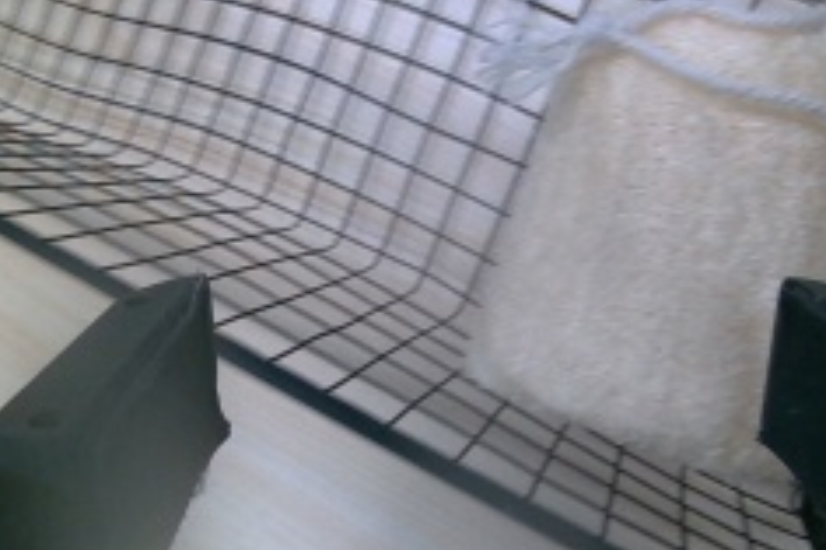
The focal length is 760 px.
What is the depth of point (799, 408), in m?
0.088
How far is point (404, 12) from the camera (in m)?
0.206
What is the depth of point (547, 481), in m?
0.197
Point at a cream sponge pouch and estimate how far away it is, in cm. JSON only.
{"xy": [673, 250], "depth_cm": 12.4}
